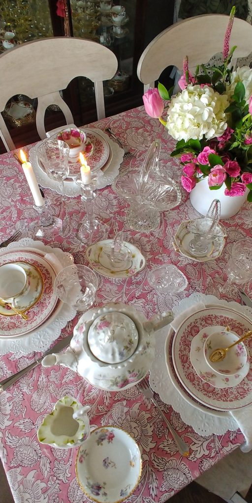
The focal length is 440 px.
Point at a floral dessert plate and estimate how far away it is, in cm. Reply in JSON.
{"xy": [204, 365], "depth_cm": 107.7}
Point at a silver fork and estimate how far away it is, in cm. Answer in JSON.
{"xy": [173, 433], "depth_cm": 100.9}
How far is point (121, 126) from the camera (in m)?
1.58
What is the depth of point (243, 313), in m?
1.17
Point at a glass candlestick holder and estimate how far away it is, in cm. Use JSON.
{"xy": [89, 221], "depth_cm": 130.4}
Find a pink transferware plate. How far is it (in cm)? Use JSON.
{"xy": [92, 158], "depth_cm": 144.5}
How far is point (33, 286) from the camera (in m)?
1.17
